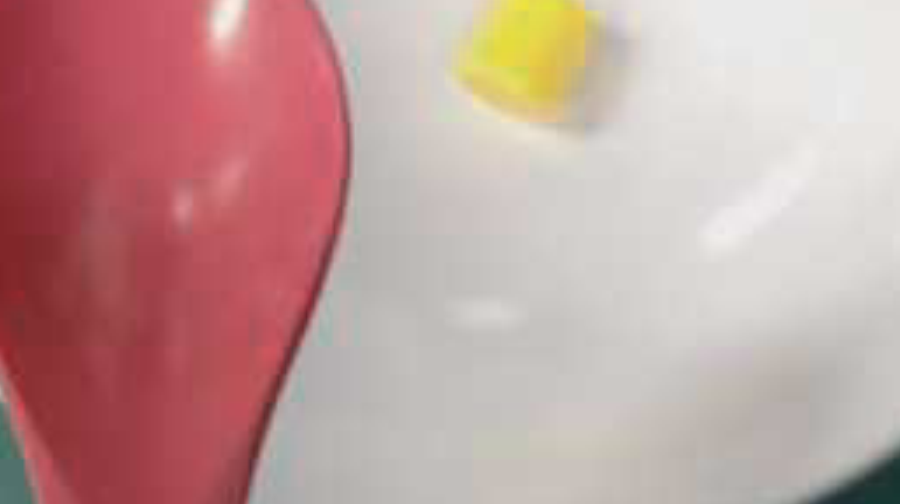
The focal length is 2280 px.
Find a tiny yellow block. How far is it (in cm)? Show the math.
Position in the image: (530, 47)
Edges: (474, 26), (589, 68)
Size in the image = √((589 - 474)² + (68 - 26)²) = 122 px
Real size ≈ 1.6 cm
Depth = focal length × real size / size in the image = 2280 × 1.6 / 122 = 29.9 cm
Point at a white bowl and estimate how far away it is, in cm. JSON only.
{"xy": [898, 376], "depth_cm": 24.9}
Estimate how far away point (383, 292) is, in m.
0.306
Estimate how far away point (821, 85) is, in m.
0.296
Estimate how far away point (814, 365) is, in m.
0.271
